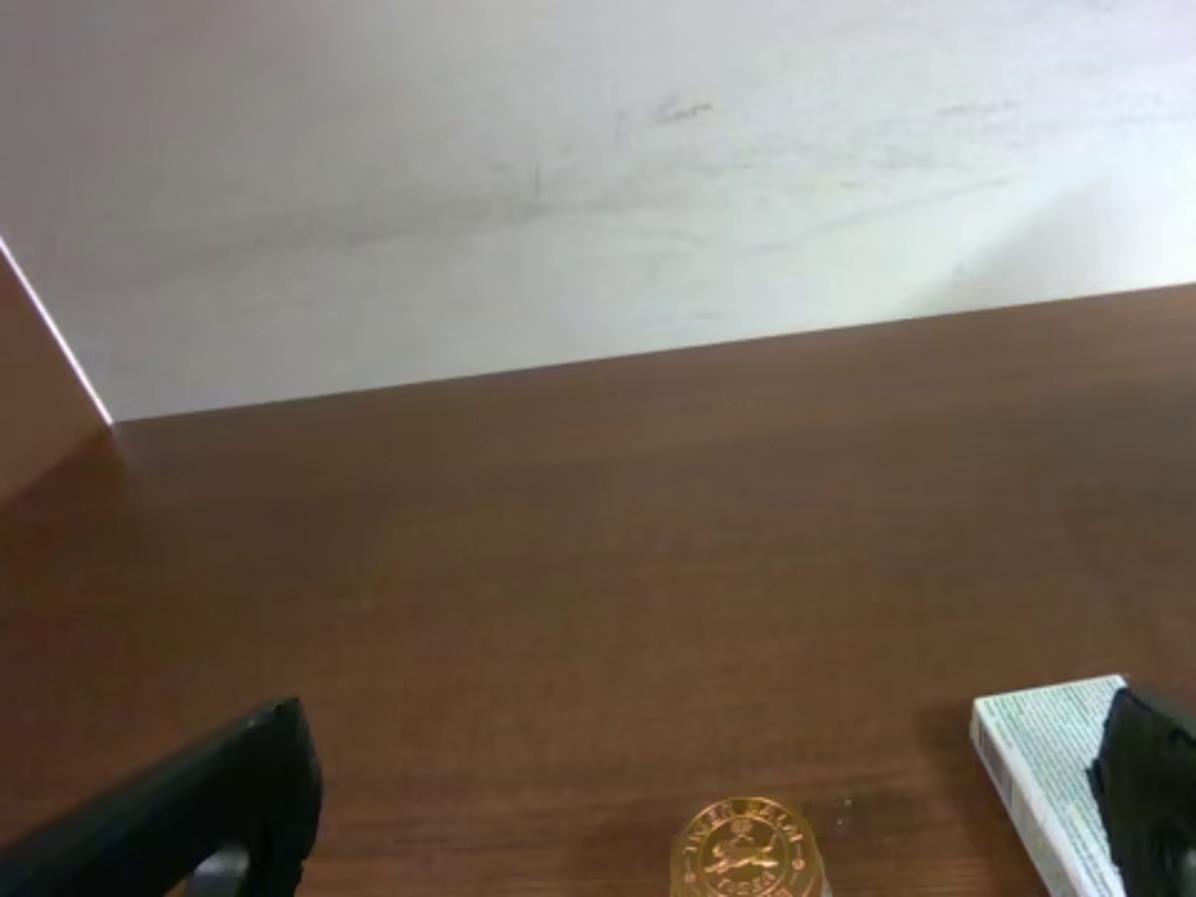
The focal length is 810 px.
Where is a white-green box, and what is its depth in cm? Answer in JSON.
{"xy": [1050, 773], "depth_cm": 24.0}
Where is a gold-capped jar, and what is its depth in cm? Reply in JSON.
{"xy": [743, 855], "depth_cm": 20.5}
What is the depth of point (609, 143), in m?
0.550
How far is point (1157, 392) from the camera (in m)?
0.468
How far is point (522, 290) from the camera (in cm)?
60.4
